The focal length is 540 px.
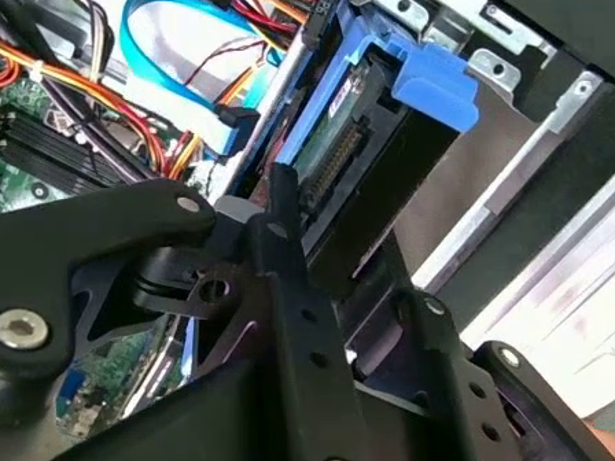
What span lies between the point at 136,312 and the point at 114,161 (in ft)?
0.622

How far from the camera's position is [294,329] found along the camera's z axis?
0.085 meters

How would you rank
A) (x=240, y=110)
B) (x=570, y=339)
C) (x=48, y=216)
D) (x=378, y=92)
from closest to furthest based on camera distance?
(x=48, y=216), (x=378, y=92), (x=240, y=110), (x=570, y=339)

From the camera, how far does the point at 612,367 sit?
419 mm

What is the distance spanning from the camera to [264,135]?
0.190 meters

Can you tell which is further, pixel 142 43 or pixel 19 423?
pixel 142 43

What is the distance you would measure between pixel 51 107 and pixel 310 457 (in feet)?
1.038

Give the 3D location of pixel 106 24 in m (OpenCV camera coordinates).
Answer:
(-0.101, -0.104, 0.271)

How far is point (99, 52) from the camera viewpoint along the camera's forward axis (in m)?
0.264

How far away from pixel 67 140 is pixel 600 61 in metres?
0.287

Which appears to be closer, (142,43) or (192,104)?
(192,104)

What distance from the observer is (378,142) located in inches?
5.15

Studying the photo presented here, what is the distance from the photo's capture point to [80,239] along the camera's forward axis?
8.5 centimetres

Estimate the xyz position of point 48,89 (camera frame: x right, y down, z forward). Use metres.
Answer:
(-0.122, -0.066, 0.251)

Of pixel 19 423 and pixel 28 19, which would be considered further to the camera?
pixel 28 19

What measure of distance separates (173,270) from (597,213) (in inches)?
13.59

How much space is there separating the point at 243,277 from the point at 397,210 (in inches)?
1.89

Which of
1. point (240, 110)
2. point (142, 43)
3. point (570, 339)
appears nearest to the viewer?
point (240, 110)

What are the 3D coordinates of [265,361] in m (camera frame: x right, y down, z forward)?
(-0.006, 0.020, 0.083)

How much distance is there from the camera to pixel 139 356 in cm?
41.5

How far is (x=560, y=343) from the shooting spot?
41.9cm

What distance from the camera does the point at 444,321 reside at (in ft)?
0.402

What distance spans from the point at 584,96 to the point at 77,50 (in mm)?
274
